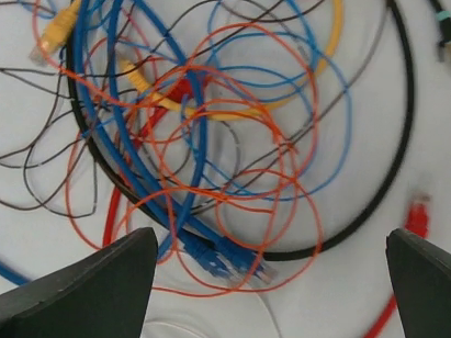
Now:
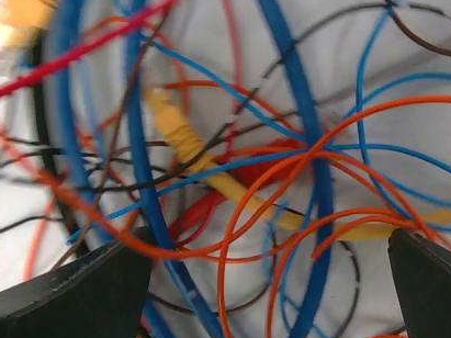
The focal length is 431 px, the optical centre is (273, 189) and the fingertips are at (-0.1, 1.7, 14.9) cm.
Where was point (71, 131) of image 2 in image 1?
[87, 92]
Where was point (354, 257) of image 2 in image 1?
[232, 130]
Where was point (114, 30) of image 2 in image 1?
[102, 41]
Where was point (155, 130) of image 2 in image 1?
[127, 84]
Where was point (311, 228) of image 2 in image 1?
[198, 111]
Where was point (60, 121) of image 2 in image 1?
[81, 88]
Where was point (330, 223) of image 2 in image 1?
[206, 106]
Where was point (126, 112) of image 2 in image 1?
[112, 74]
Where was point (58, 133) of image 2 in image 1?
[81, 96]
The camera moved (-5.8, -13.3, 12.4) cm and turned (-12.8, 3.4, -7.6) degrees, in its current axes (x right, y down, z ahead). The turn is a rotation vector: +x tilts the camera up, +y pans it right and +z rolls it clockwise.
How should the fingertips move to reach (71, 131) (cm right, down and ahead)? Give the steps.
In image 1: (87, 92)
Lens distortion: small
With the camera's turn undone = (87, 92) rotated by (12.8, -3.4, 7.6) degrees = (61, -50)
Disparity in y = -50 − 131 = -181 px
Pixels from centre = -50 − 189 = -239 px
Depth = (focal length × move down − pixels from centre × move ahead) / disparity = (431 × (-13.3) − (-239) × 12.4) / (-181) = (-5732.3 − (-2963.6)) / (-181) = -2768.7 / (-181) = 15.3 cm
Right of the camera = (x − centre x) × depth / focal length = (71 − 273) × 15.3 / 431 = -7.2 cm
Down from the camera = (y − centre y) × depth / focal length = (131 − 189) × 15.3 / 431 = -2.1 cm
Offset = (right, down, depth) − fingertips = (-7.2, -2.1, 15.3) − (-0.1, 1.7, 14.9) = (-7.1, -3.8, 0.4) cm
If I closed now, would that point be between the fingertips? no
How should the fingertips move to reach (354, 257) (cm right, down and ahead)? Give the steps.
In image 1: (232, 130)
Lens distortion: small
With the camera's turn undone = (232, 130) rotated by (12.8, -3.4, 7.6) degrees = (218, 19)
Disparity in y = 19 − 257 = -238 px
Pixels from centre = 19 − 189 = -170 px
Depth = (focal length × move down − pixels from centre × move ahead) / disparity = (431 × (-13.3) − (-170) × 12.4) / (-238) = (-5732.3 − (-2108)) / (-238) = -3624.3 / (-238) = 15.2 cm
Right of the camera = (x − centre x) × depth / focal length = (354 − 273) × 15.2 / 431 = 2.9 cm
Down from the camera = (y − centre y) × depth / focal length = (257 − 189) × 15.2 / 431 = 2.4 cm
Offset = (right, down, depth) − fingertips = (2.9, 2.4, 15.2) − (-0.1, 1.7, 14.9) = (3.0, 0.7, 0.3) cm
If I closed now, would that point be between the fingertips? maybe
